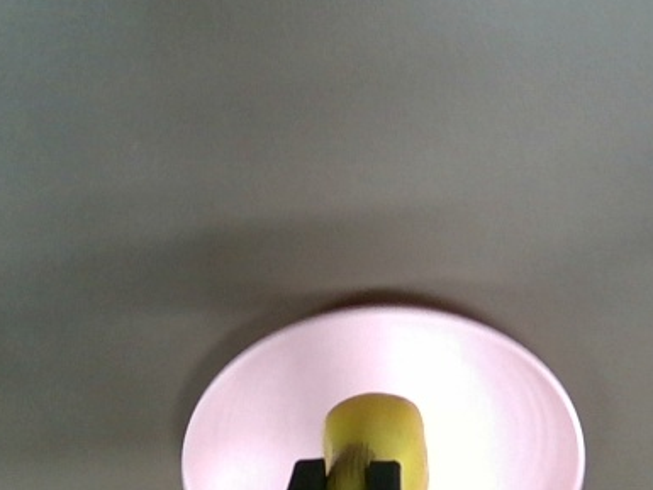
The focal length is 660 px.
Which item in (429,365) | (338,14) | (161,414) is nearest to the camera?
(338,14)

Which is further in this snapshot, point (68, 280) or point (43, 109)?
point (68, 280)

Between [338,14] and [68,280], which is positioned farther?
[68,280]

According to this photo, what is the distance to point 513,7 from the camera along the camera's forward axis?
244 mm

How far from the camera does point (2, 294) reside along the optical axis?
0.31 meters

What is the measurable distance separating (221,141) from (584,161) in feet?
0.49

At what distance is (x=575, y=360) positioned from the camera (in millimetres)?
307

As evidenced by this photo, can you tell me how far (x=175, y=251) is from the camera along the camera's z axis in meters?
0.30

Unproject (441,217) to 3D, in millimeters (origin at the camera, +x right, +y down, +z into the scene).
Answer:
(50, -12, 281)

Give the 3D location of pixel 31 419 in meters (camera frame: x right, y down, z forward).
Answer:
(-0.149, 0.089, 0.344)

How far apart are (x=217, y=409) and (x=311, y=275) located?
0.257 feet

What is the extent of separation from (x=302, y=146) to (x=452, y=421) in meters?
0.15

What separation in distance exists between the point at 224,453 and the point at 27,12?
0.21m

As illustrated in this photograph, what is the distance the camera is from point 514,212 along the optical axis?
27.8cm

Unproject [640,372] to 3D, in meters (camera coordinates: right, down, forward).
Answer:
(0.154, 0.063, 0.308)

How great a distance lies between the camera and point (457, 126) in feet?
0.87

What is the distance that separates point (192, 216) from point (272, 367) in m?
0.08

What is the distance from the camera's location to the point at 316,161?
0.28 metres

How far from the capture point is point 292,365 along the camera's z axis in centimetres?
30.6

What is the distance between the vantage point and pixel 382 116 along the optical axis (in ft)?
0.87

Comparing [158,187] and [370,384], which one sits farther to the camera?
[370,384]

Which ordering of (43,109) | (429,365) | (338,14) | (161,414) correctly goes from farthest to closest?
1. (161,414)
2. (429,365)
3. (43,109)
4. (338,14)
